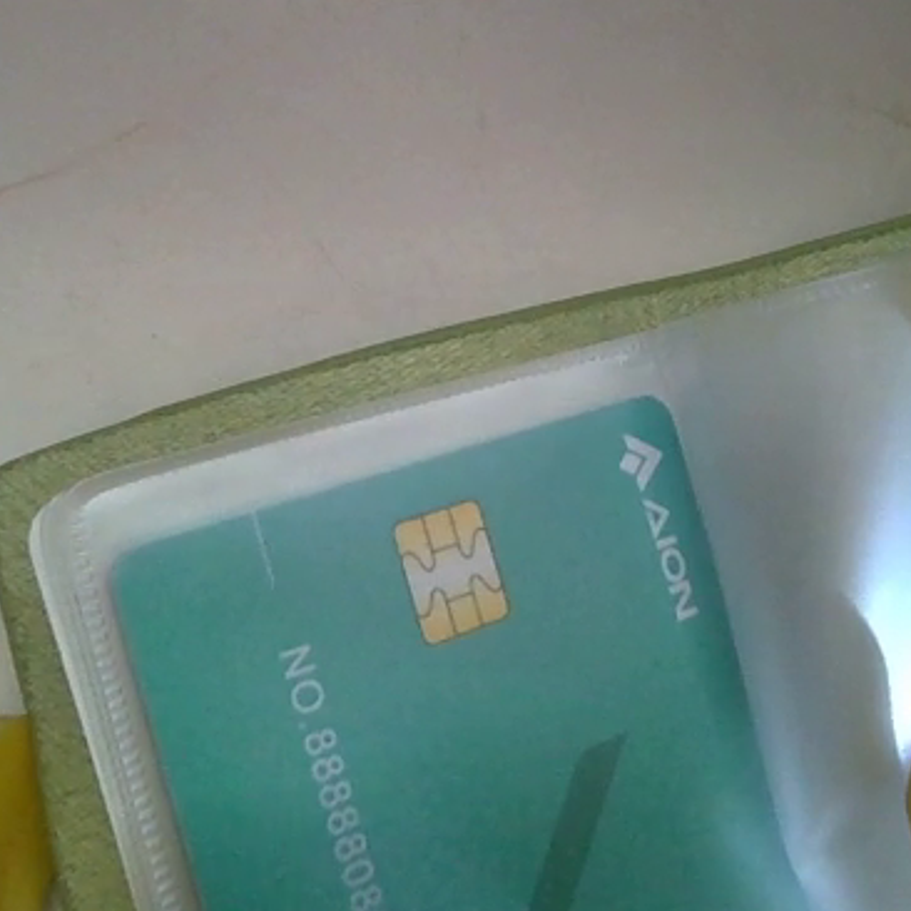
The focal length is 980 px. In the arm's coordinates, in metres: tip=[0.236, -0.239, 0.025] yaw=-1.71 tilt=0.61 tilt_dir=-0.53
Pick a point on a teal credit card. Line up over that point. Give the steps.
Teal credit card: at (446, 705)
Where the gripper would land: (478, 763)
Offset right in the picture ≈ -0.005 m
Offset up in the picture ≈ 0.006 m
Picture right, in the arm's axes = (cos(yaw), sin(yaw)) = (cos(-1.71), sin(-1.71)) = (-0.139, -0.990)
Picture up, in the arm's axes = (-sin(yaw), cos(yaw)) = (0.990, -0.139)
Move = offset right × picture right + offset up × picture up = -0.005 × (-0.139, -0.990) + 0.006 × (0.990, -0.139) = (0.007, 0.004) m
Goal = tip + move = (0.236, -0.239) + (0.007, 0.004) = (0.243, -0.235) m
Length of the move = √(0.007² + 0.004²) = 0.008 m
Lined up before the move (within 0.02 m)? 0.008 < 0.02, so yes
